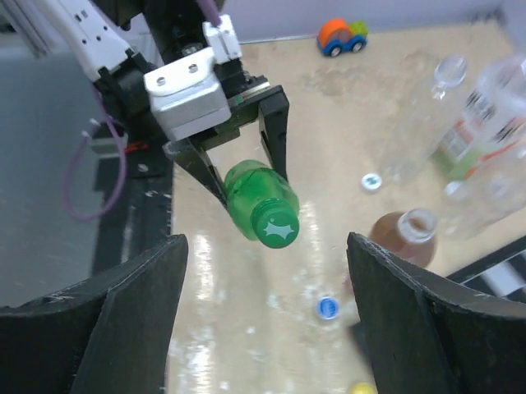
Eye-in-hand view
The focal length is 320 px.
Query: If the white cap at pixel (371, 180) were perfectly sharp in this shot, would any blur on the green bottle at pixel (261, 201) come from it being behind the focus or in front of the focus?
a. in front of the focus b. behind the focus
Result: a
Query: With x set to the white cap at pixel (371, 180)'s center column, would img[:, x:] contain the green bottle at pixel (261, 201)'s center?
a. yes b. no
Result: b
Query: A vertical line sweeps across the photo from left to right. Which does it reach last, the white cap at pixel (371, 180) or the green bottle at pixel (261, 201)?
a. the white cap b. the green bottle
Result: a
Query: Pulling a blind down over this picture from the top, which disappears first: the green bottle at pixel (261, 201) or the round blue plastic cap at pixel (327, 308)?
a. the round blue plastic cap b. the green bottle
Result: b
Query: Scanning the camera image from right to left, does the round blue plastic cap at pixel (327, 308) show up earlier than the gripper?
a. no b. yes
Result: b
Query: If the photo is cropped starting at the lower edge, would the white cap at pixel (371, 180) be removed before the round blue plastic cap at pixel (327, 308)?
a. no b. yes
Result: a
